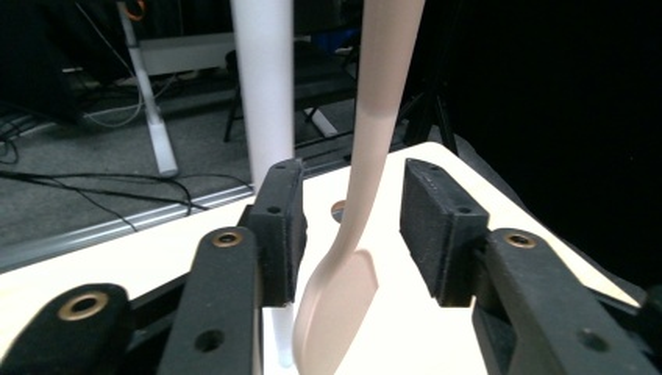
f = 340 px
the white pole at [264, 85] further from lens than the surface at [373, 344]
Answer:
No
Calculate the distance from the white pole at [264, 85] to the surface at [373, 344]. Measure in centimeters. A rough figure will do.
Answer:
Around 31 cm.
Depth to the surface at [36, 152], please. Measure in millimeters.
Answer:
The depth is 1409 mm.
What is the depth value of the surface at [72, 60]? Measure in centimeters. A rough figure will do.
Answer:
Roughly 169 cm.
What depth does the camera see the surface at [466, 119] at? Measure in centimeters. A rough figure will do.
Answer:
About 147 cm from the camera.
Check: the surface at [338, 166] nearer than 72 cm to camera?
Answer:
No
